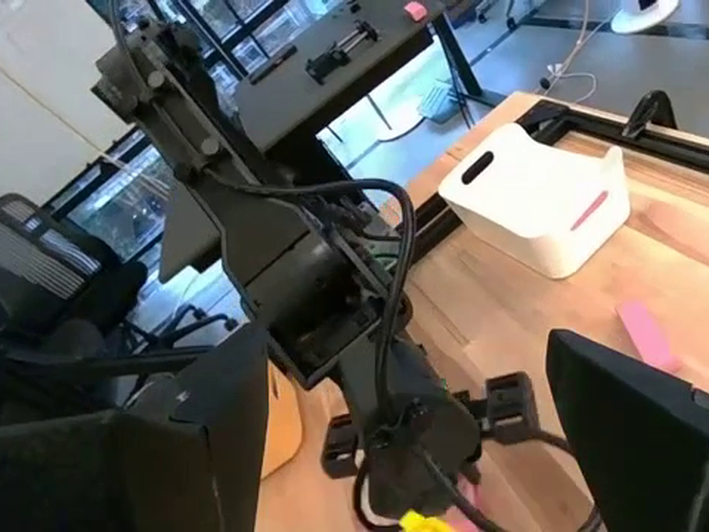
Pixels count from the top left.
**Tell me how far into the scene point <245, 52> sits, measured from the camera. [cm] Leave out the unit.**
327.0

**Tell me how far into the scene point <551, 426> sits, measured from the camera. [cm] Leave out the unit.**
40.9

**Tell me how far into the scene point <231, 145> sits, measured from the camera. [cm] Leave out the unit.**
32.8

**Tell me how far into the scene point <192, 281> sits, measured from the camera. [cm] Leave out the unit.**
316.2

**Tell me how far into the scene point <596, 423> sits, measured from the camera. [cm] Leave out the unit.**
8.1

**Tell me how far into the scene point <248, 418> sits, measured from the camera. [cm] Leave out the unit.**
8.1

